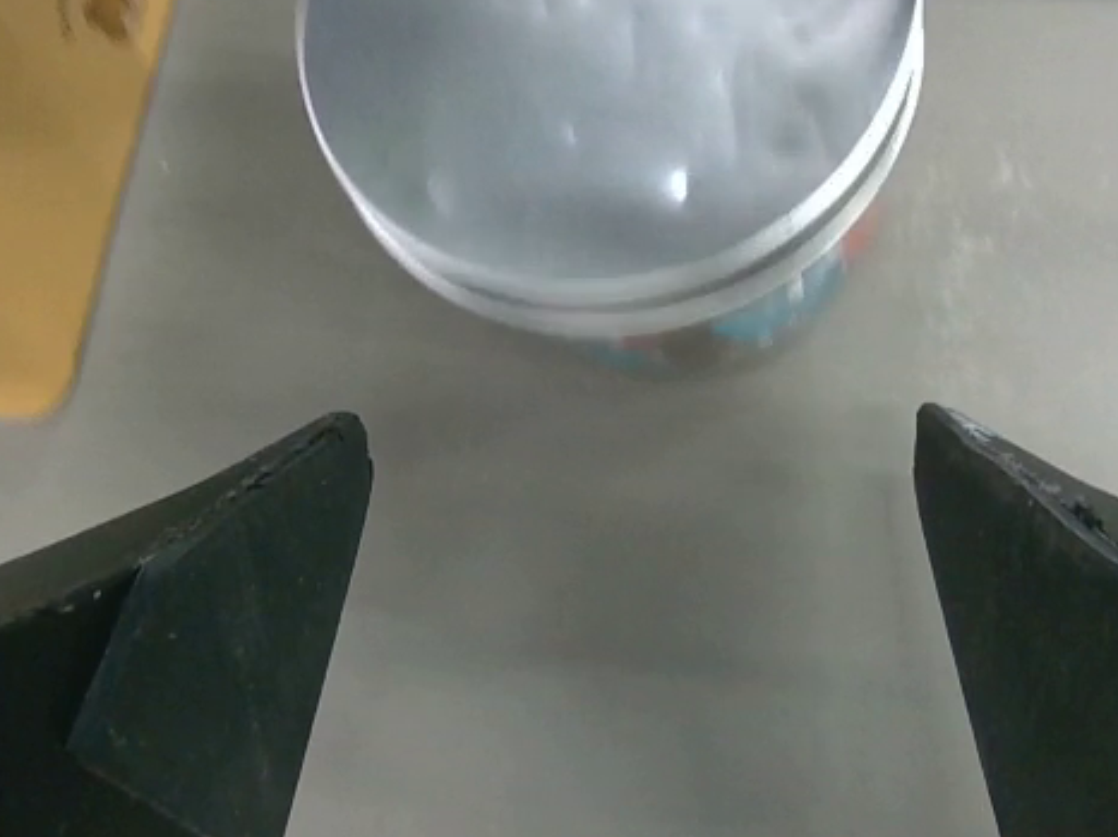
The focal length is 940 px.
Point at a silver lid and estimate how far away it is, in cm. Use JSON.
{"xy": [567, 125], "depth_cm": 11.8}
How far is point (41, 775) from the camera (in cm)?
7.0
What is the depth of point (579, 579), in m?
0.176
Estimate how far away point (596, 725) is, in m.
0.171
